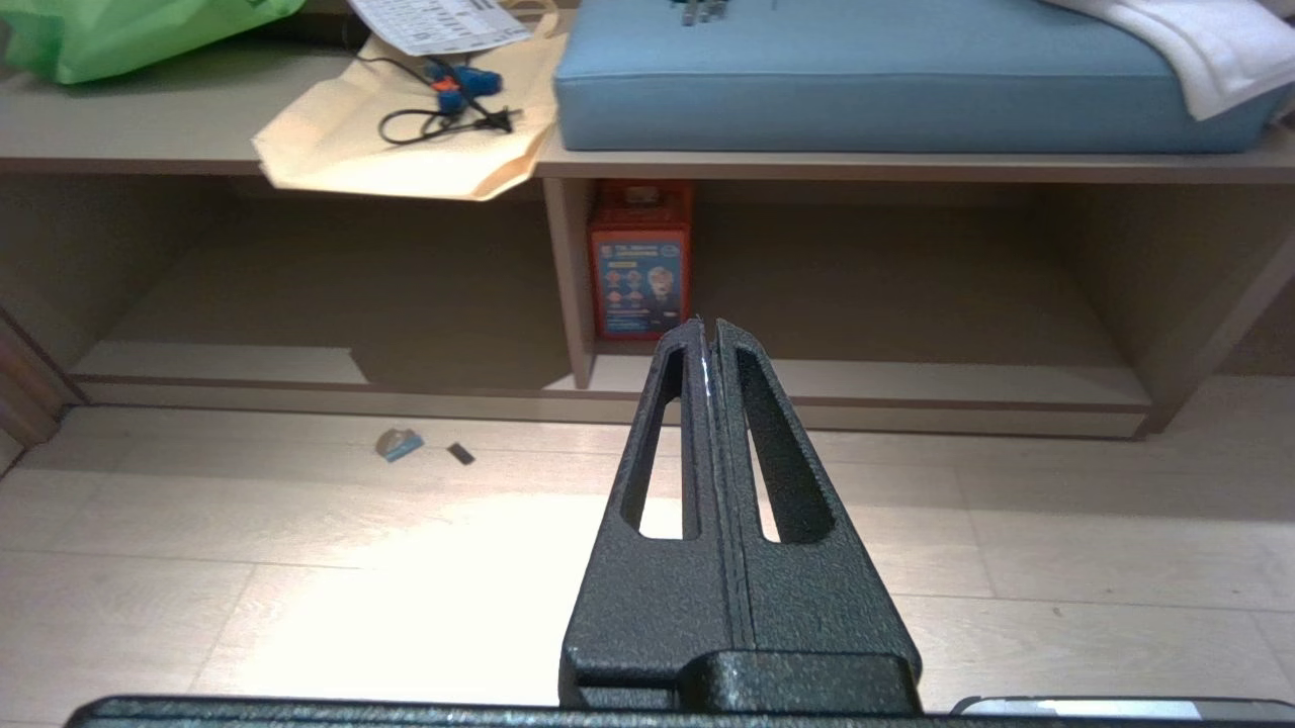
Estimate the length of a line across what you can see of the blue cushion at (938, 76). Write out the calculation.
Physical size ~ 59.0 cm
Endpoints: (556, 76), (1174, 76)
Apparent size = 1174 - 556 = 618 px
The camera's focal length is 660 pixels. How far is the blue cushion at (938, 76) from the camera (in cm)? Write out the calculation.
Depth = focal length * physical size / apparent size = 660 * 59.0 / 618 = 63.0 cm
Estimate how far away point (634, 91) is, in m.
0.652
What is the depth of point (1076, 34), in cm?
65.2
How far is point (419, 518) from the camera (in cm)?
87.2
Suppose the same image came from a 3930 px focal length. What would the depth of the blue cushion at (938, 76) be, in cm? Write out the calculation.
Depth = focal length * physical size / apparent size = 3930 * 59.0 / 618 = 375.2 cm
